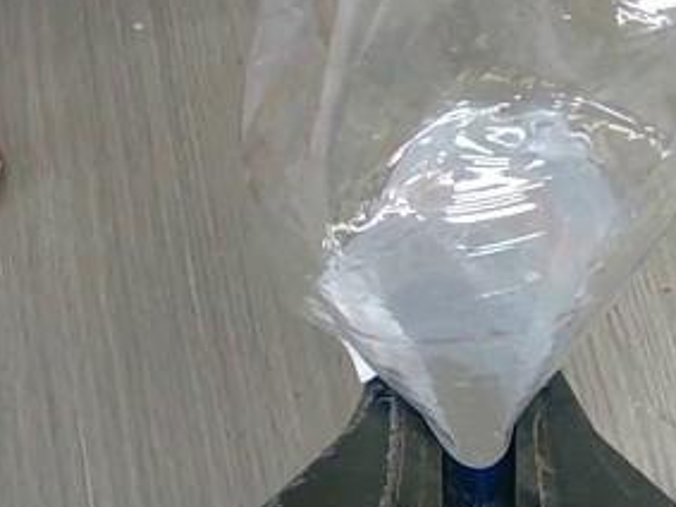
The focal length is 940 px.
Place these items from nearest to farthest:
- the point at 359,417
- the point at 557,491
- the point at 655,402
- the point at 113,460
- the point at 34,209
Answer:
the point at 557,491, the point at 359,417, the point at 655,402, the point at 113,460, the point at 34,209

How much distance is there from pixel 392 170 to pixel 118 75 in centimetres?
34.2

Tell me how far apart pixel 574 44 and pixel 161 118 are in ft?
1.071

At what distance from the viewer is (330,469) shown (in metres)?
0.097

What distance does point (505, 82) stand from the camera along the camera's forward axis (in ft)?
0.325

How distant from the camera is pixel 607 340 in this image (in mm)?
341

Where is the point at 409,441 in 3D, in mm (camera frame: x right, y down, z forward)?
(8, 21, 105)

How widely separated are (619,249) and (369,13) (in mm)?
38

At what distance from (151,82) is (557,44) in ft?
1.100

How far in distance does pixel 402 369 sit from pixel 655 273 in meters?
0.269

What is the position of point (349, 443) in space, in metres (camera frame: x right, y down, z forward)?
(0.002, 0.021, 0.105)

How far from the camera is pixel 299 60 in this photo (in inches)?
4.12

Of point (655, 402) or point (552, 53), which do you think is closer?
point (552, 53)

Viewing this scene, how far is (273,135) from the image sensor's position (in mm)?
106

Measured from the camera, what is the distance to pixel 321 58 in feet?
0.334

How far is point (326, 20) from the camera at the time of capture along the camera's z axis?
0.333 ft

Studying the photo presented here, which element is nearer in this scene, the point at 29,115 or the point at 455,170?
the point at 455,170

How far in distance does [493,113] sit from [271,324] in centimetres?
28.0

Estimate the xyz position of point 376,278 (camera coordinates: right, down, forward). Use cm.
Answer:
(0.4, 0.3, 9.8)

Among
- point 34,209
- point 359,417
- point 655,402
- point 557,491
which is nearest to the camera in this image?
point 557,491

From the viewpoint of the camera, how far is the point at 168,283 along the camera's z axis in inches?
15.21

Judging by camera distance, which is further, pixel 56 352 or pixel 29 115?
pixel 29 115

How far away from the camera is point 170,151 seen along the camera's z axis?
0.403m
